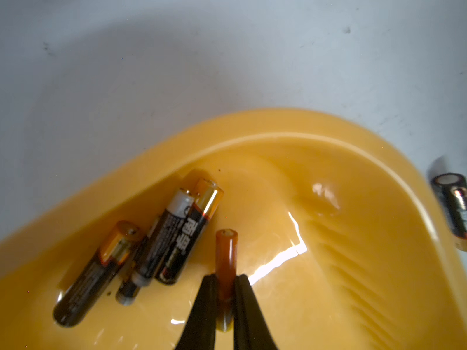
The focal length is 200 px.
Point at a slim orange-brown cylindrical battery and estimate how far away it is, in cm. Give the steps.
Position in the image: (226, 236)
Opposite edges: (226, 229), (226, 331)
Size in the image = 331 - 229 = 102 px
Physical size ≈ 4.4 cm
Depth = focal length * physical size / size in the image = 200 * 4.4 / 102 = 8.6 cm
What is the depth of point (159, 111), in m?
0.096
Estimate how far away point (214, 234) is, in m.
0.106
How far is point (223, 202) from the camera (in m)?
0.104
